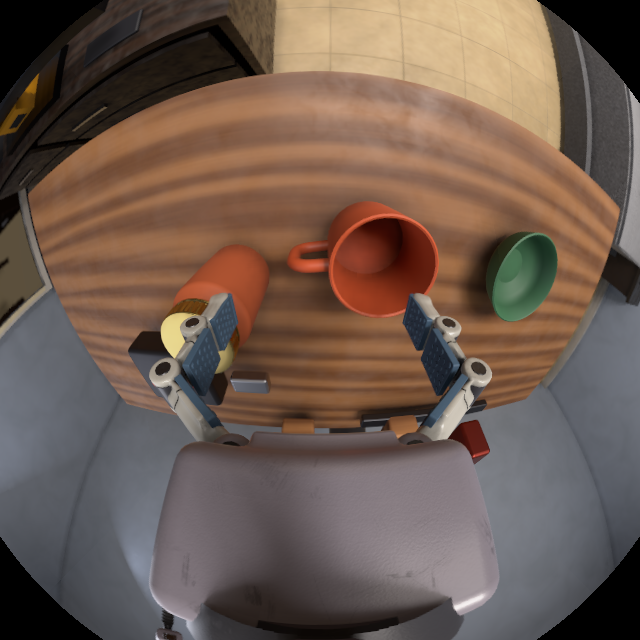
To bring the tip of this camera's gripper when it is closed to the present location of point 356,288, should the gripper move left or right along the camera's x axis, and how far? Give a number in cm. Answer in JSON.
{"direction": "right", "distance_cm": 3.6}

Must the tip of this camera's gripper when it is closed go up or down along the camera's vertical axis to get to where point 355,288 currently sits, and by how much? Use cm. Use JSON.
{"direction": "up", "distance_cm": 2.3}

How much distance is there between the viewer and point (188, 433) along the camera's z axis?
1.556 meters

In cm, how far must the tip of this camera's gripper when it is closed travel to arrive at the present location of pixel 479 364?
9.3

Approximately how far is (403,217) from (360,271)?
115 mm

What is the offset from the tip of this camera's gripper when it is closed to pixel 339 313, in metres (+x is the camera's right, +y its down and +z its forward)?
(0.025, -0.001, 0.161)

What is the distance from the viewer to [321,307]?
0.968ft

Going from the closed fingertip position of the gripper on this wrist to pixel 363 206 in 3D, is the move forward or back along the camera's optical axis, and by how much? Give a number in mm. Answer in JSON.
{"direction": "forward", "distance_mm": 46}

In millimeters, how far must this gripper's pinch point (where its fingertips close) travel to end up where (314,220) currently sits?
132

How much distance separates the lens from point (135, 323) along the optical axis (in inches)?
12.17

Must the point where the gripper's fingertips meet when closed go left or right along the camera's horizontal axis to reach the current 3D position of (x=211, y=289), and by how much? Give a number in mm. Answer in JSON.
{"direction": "left", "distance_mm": 83}

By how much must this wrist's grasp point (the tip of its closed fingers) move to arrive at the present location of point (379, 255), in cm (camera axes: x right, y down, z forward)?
(6.6, -6.4, 10.7)

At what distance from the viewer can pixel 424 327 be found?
11.4cm

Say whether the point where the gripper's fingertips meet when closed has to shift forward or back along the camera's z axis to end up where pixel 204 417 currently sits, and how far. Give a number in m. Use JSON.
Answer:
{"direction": "back", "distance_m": 0.074}

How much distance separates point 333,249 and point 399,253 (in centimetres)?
11.6

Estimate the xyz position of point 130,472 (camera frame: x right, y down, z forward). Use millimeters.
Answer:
(-1538, 1238, 1146)

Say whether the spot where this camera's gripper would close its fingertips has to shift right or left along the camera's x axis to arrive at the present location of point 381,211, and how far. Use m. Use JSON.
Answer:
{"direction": "right", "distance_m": 0.045}

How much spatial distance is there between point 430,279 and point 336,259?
10.7 centimetres

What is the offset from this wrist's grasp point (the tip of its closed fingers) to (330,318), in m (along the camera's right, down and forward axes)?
(0.013, 0.006, 0.166)

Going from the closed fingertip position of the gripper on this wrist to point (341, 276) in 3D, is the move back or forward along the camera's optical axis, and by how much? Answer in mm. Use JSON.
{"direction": "forward", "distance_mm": 85}
